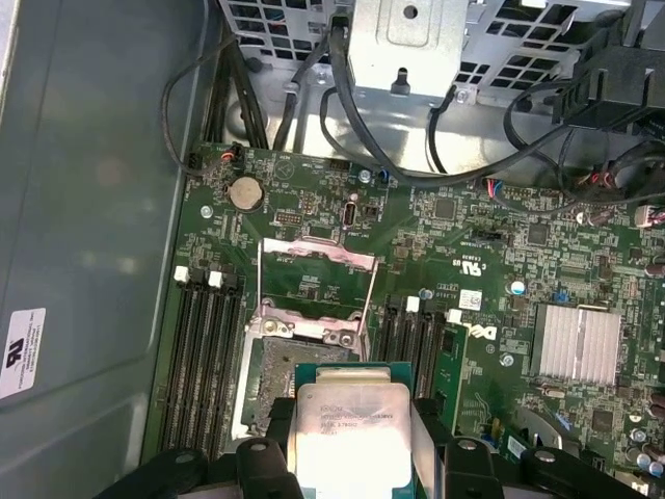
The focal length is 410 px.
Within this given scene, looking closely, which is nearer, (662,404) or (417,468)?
(417,468)

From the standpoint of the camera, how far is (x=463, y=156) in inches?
10.57

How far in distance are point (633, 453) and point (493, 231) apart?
0.155 meters

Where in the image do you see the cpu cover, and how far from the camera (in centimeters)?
(316, 247), 25.2 centimeters

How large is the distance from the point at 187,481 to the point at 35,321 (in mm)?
96

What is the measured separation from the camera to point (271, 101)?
27.8cm

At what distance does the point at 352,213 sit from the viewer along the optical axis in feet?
0.801

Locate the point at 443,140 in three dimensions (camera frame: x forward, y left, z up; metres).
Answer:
(0.269, -0.074, 0.074)

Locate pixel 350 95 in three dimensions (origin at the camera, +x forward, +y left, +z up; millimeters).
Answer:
(192, -10, 74)

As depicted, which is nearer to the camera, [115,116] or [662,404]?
[115,116]

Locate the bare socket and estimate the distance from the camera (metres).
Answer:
(271,385), 0.247 metres

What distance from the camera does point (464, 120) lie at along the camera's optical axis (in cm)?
27.1

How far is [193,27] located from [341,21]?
99mm

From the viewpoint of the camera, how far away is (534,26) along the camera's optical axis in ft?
0.658

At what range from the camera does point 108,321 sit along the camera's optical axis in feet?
0.650

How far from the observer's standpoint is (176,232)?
0.846 ft

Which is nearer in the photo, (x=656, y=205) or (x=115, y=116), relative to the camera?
(x=115, y=116)

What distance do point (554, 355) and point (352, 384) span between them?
5.62 inches

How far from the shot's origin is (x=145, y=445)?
24.9 cm
